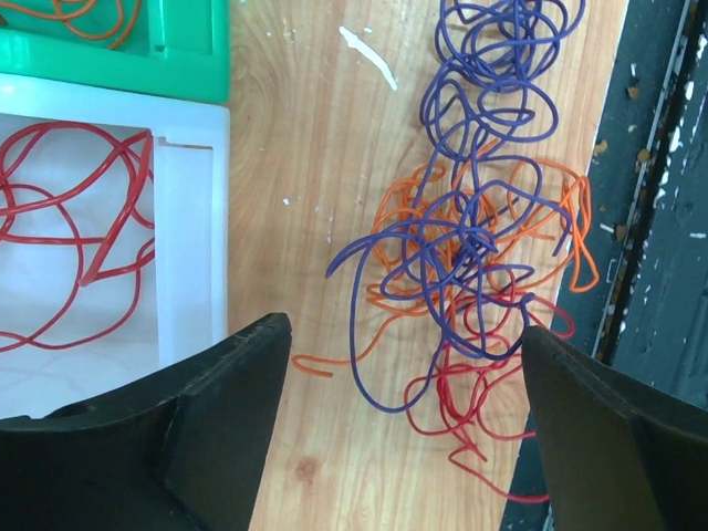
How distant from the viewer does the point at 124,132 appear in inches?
8.39

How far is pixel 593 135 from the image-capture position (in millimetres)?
214

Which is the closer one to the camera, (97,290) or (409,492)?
(97,290)

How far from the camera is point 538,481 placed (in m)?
0.27

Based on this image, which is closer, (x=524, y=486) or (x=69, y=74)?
(x=69, y=74)

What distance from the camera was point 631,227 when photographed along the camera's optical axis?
23.4 cm

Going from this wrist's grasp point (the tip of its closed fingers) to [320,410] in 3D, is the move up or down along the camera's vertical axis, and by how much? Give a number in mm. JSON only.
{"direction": "down", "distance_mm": 55}

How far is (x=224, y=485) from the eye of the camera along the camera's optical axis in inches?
4.07

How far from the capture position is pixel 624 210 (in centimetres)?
23.4

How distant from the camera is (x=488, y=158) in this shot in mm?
214

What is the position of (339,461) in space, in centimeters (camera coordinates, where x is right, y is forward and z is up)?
(-0.7, 25.8, -10.6)

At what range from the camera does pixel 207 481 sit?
95 millimetres

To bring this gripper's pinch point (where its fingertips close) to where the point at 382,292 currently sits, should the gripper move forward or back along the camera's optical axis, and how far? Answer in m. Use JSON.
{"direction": "forward", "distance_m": 0.082}

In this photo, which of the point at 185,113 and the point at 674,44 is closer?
the point at 185,113

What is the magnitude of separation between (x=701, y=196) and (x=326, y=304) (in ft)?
0.64

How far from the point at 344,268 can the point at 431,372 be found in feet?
0.21

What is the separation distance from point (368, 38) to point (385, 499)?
23.6 centimetres

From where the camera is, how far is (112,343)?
0.23 m

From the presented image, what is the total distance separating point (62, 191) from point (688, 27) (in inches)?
11.62

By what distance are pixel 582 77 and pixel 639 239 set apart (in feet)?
0.29

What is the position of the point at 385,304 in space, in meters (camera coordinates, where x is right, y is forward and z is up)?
(0.016, 0.235, -0.019)

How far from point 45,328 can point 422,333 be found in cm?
17.5

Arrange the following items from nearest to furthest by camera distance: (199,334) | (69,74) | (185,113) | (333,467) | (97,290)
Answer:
(69,74) < (185,113) < (199,334) < (97,290) < (333,467)

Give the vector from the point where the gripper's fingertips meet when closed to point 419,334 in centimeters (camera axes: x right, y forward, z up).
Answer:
(1.8, 9.1, -1.5)

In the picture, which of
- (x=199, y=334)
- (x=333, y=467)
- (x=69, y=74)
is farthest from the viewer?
(x=333, y=467)

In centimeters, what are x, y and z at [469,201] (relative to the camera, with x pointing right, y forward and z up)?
(5.3, 21.2, 2.9)

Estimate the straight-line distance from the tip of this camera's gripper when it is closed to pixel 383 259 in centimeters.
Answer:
8.4
